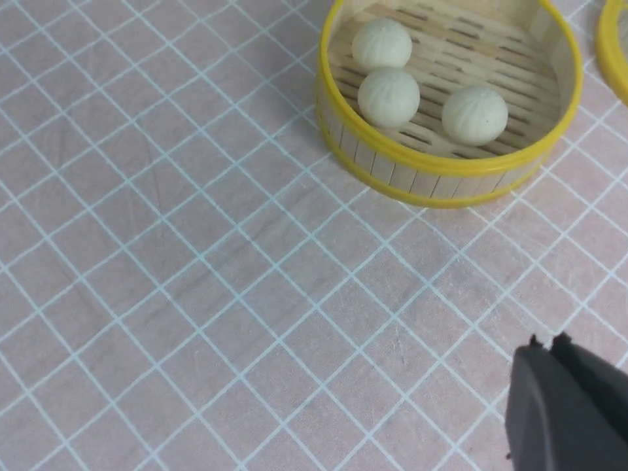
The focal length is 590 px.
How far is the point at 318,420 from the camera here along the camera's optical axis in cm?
44.3

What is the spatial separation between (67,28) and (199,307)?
0.33 metres

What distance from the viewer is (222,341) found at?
18.43 inches

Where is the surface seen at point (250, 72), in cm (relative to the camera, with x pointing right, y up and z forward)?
(-6.2, 15.9, 58.0)

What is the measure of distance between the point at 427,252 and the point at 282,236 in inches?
4.88

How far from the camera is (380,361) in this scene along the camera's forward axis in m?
0.46

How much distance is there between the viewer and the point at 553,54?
0.54 metres

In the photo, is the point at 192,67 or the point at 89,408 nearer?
the point at 89,408

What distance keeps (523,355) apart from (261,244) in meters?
0.41

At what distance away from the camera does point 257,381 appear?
0.46 metres

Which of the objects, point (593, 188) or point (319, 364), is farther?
point (593, 188)

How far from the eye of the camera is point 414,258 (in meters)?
0.50

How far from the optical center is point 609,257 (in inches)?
20.04

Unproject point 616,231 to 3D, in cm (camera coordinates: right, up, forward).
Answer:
(26.4, 0.4, 52.0)

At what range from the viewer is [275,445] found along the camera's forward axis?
43.5 centimetres

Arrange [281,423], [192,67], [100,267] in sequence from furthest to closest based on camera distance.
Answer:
[192,67], [100,267], [281,423]

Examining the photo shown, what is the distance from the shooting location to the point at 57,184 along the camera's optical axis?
0.53m

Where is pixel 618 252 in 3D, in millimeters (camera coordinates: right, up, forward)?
(261, -15, 511)

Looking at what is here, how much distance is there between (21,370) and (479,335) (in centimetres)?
35.8

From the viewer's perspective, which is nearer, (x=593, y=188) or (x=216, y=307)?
(x=216, y=307)

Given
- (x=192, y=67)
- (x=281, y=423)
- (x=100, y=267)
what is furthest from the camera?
(x=192, y=67)

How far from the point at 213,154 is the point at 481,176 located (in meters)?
0.24

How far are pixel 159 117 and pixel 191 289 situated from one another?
0.18 meters
